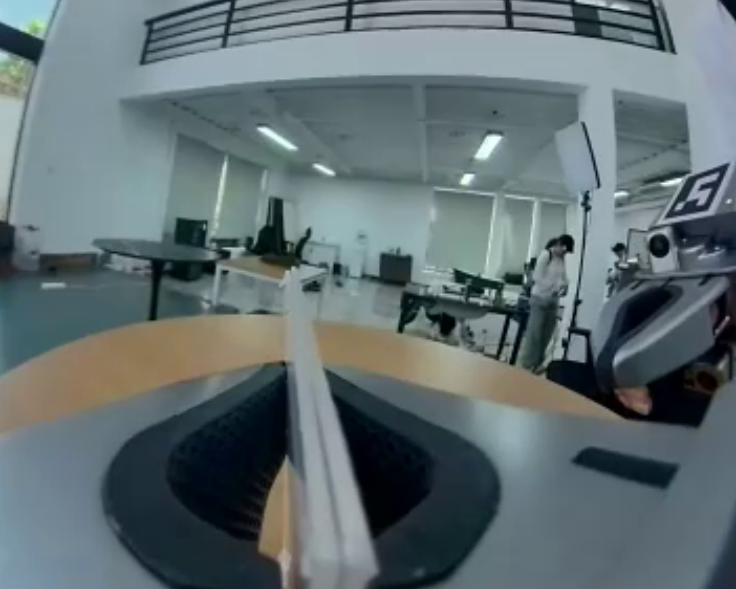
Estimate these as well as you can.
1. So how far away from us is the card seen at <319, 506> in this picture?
roughly 0.10 m
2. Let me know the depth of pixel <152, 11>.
roughly 2.35 m
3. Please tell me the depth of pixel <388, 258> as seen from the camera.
roughly 6.36 m
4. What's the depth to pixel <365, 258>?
roughly 6.43 m
